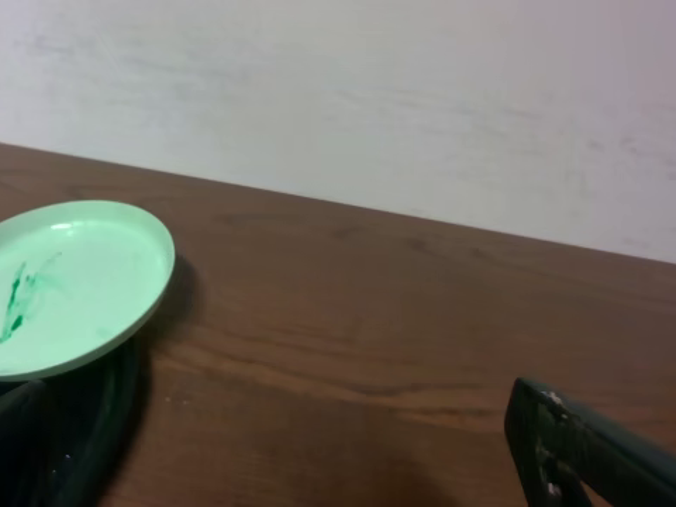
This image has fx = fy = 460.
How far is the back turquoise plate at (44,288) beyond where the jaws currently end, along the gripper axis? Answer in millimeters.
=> 237
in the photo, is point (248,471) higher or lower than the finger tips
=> lower
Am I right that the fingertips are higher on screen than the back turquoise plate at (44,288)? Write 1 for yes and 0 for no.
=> 0
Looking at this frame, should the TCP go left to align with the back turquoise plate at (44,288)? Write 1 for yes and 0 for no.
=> 1
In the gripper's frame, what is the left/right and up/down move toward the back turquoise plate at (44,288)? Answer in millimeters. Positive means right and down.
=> -179, 101
